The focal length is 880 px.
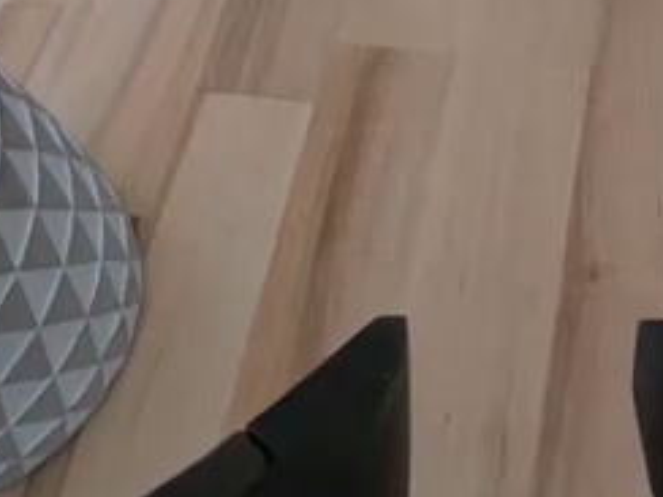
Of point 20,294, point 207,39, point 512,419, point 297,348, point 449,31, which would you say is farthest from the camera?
point 207,39

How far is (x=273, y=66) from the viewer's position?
32.1 centimetres

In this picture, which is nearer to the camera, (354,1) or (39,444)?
(39,444)

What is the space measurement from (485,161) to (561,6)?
6.8 centimetres

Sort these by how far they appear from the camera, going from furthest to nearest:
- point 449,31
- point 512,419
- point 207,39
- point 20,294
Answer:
1. point 207,39
2. point 449,31
3. point 512,419
4. point 20,294

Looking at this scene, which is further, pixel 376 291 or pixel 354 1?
pixel 354 1

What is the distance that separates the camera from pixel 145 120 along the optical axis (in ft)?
1.061

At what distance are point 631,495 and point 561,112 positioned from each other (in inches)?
4.92

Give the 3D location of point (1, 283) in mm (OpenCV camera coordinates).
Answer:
(-78, 8, 222)

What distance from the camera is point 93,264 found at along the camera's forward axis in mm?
259

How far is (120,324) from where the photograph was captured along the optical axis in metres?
0.279

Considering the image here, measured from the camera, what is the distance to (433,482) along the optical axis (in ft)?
0.823

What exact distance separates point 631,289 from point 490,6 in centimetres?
11.8

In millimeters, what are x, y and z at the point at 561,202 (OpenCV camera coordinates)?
(74, -15, 275)

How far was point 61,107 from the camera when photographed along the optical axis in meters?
0.335

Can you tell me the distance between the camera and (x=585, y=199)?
27.3 cm

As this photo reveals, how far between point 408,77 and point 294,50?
0.045 metres

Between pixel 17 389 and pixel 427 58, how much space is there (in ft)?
0.552

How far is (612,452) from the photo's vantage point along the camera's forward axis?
242 millimetres

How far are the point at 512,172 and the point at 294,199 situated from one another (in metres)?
0.073

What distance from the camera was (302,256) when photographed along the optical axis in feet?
0.945

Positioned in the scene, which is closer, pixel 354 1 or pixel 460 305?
pixel 460 305

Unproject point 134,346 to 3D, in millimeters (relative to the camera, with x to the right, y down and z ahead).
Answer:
(-61, 31, 289)
